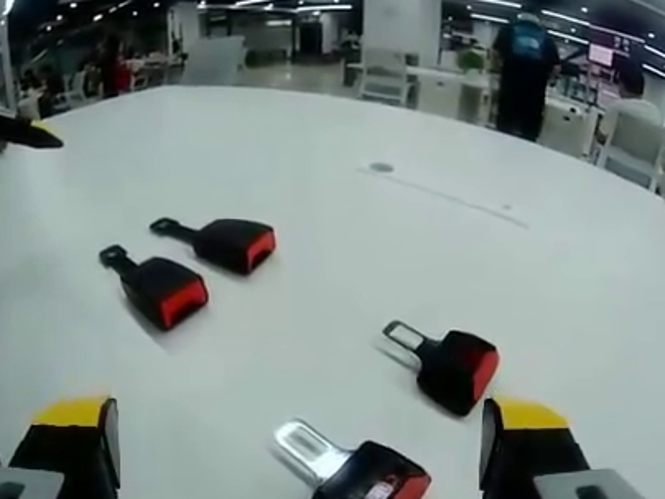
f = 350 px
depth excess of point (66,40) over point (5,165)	328 cm
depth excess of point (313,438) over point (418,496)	5 cm
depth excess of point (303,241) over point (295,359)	14 cm
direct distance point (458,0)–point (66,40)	685 cm
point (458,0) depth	451 cm
